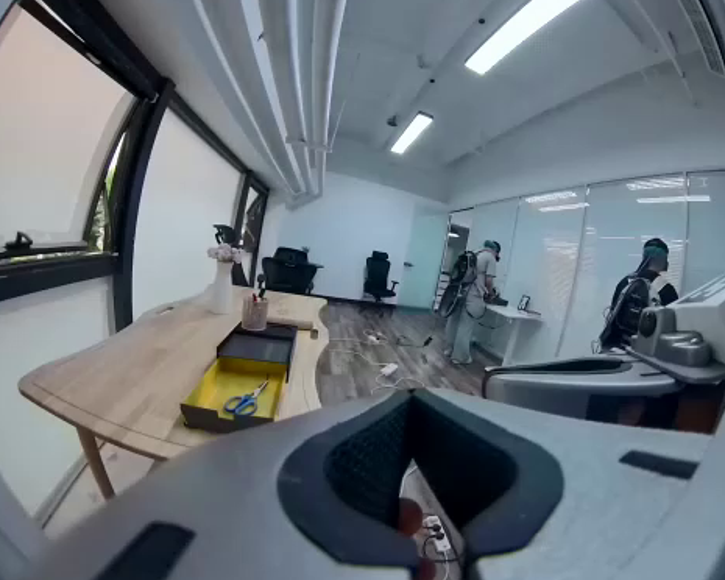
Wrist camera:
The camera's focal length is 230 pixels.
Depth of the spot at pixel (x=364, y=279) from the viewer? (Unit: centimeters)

Looking through the camera, the spot at pixel (x=364, y=279) is about 473.5 cm away.

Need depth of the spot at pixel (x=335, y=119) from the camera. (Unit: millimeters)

The camera is separated from the spot at pixel (x=335, y=119) by 3514 mm.

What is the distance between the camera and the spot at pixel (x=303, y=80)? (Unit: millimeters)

The spot at pixel (x=303, y=80) lies at roughly 1130 mm from the camera.

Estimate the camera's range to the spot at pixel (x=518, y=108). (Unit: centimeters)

The spot at pixel (x=518, y=108) appears at a camera distance of 224.0 cm.

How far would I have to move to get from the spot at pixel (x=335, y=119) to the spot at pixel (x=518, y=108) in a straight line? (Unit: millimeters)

Measured point to point, the spot at pixel (x=335, y=119) and the spot at pixel (x=518, y=108) are 2902 mm apart.

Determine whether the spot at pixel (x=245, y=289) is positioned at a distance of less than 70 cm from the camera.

no

